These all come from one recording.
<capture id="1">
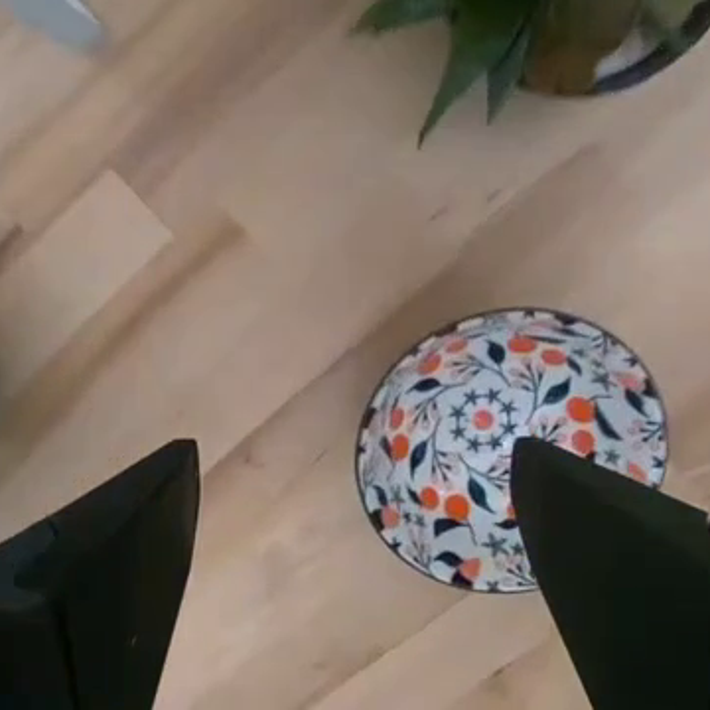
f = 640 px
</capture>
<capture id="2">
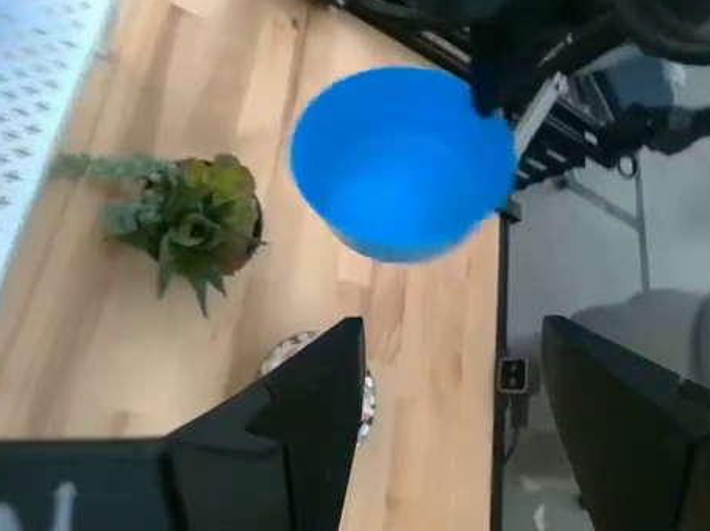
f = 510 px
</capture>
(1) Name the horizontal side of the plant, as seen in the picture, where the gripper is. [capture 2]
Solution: Right.
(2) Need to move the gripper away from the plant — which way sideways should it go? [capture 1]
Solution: Left.
